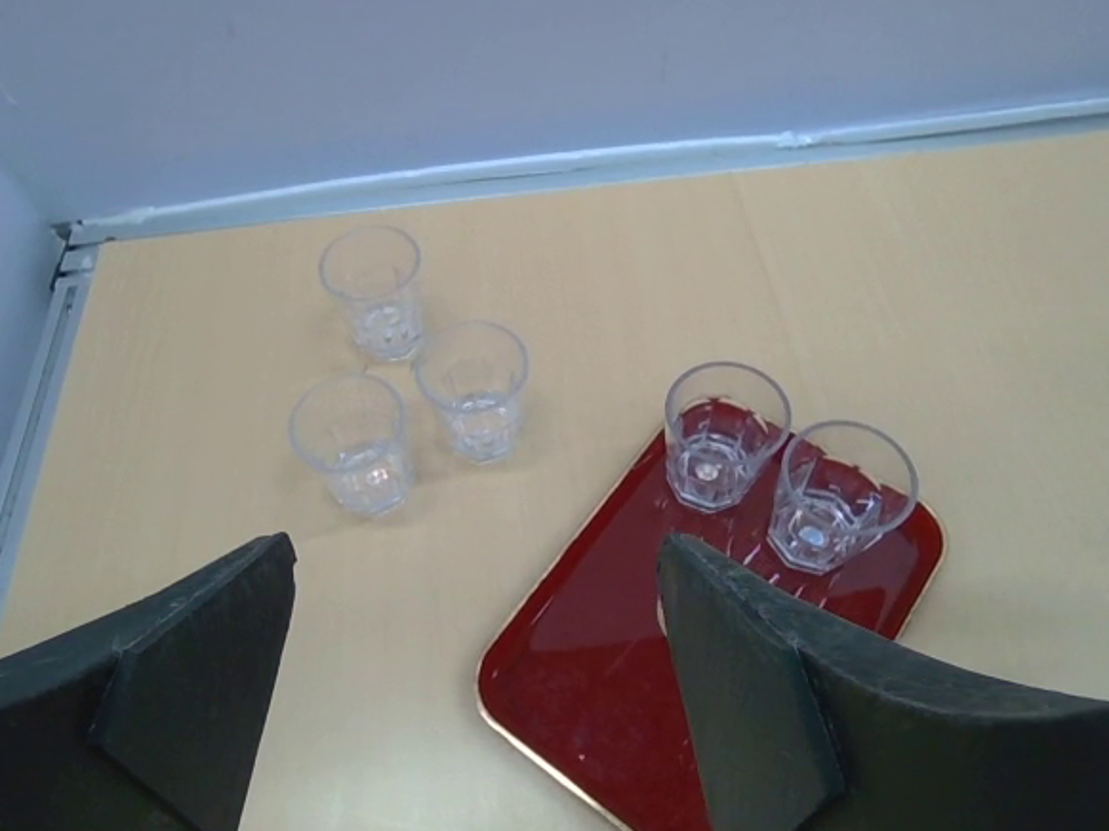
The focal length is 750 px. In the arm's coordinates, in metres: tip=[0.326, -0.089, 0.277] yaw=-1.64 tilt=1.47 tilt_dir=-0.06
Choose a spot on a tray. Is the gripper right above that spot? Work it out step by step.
Tray: pixel (578, 685)
Spot straight below the gripper: (533, 788)
Error right in the picture ~ 0.025 m
Error up in the picture ~ 0.049 m
Picture right, in the arm's axes = (cos(yaw), sin(yaw)) = (cos(-1.64), sin(-1.64)) = (-0.069, -0.998)
Picture up, in the arm's axes = (-sin(yaw), cos(yaw)) = (0.998, -0.069)
Move = error right * picture right + error up * picture up = 0.025 * (-0.069, -0.998) + 0.049 * (0.998, -0.069) = (0.047, -0.028) m
Target = tip + move = (0.326, -0.089) + (0.047, -0.028) = (0.373, -0.117) m
Distance to move = sqrt(0.047**2 + (-0.028)**2) = 0.055 m
Lined up (within 0.02 m)? 0.055 >= 0.02, so no
